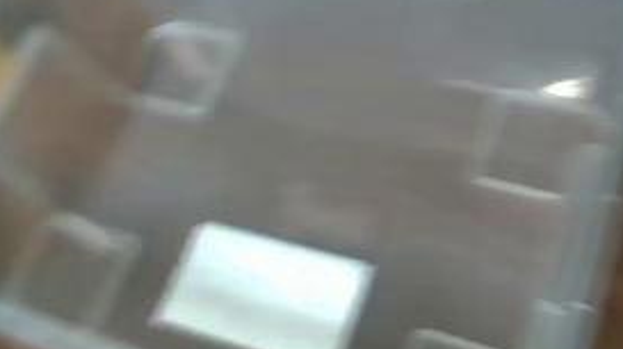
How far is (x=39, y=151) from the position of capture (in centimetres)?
50.5

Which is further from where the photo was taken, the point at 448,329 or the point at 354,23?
the point at 354,23

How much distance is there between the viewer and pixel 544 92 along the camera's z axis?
18.77 inches

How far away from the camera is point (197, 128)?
54.3cm

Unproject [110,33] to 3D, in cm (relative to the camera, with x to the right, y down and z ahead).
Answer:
(-13.8, -9.8, 53.7)

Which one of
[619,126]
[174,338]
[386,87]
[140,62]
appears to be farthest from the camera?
[140,62]

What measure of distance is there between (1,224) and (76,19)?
0.466 feet

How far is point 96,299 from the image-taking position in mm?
502

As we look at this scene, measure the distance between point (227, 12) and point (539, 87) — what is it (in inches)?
8.77

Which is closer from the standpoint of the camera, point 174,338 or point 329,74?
point 174,338

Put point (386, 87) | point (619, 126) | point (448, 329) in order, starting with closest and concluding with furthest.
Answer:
point (619, 126)
point (448, 329)
point (386, 87)

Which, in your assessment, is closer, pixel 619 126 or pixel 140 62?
pixel 619 126

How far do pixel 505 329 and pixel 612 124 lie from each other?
15.0 centimetres

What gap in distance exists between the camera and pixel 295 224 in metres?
0.486

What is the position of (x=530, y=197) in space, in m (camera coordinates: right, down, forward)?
(0.137, 0.014, 0.450)

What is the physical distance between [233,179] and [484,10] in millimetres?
202

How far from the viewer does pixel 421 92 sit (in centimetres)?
50.5

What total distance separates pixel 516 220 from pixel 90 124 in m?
0.301

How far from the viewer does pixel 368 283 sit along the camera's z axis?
45.4cm

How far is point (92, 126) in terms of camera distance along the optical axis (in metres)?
0.539

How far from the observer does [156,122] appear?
556 millimetres

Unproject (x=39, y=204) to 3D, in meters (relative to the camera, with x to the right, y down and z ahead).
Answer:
(-0.179, 0.020, 0.516)

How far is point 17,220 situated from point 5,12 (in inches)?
5.23
